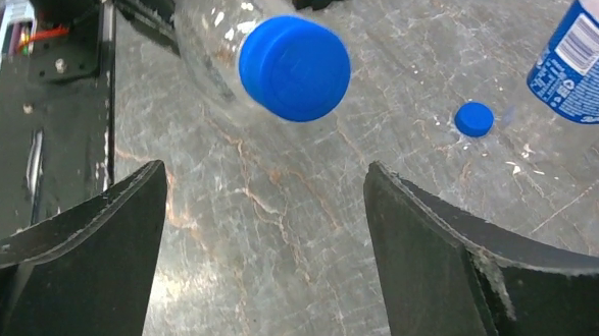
To move the smooth round blue cap at pixel x=475, y=117 toward the middle of the image, do I slide it right or left? Answer: left
If the bottle at pixel x=267, y=60 is going to bump into the smooth round blue cap at pixel x=475, y=117 by moving sideways, it has to move which way in the picture, right or left? Answer: right
